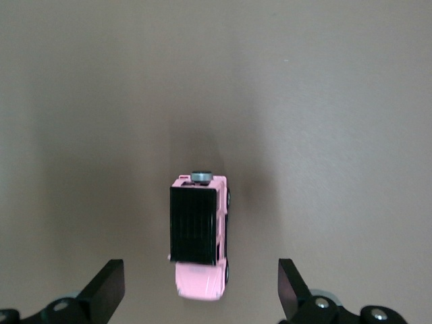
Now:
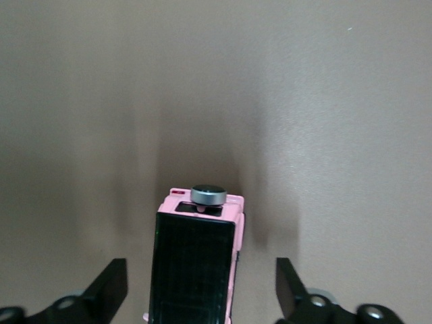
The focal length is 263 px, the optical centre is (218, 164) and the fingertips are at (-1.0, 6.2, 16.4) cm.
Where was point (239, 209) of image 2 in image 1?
[221, 183]
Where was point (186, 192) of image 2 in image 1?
[188, 177]
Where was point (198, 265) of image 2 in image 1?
[197, 216]
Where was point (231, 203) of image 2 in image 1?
[216, 180]
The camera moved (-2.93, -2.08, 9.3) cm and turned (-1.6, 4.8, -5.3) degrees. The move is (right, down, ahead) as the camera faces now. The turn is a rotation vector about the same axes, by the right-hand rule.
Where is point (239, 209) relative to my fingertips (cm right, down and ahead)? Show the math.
Same point in image 1: (221, 183)
Lens distortion: small
With the camera's turn undone = (221, 183) rotated by (1.6, -4.8, 5.3) degrees = (198, 175)
Shift in x = 198 - 239 = -41 px
Pixels from centre = 198 - 218 = -20 px
Depth = (focal length * move right - pixels from centre * move ahead) / shift = (263 * (-2.93) - (-20) * 9.3) / (-41) = (-770.59 - (-186)) / (-41) = -584.59 / (-41) = 14.3 cm
Right of the camera = (x - centre x) * depth / focal length = (239 - 218) * 14.3 / 263 = 1.1 cm
Down from the camera = (y - centre y) * depth / focal length = (209 - 164) * 14.3 / 263 = 2.4 cm
Offset = (right, down, depth) - fingertips = (1.1, 2.4, 14.3) - (-1.0, 6.2, 16.4) = (2.1, -3.8, -2.1) cm
Between the fingers? no
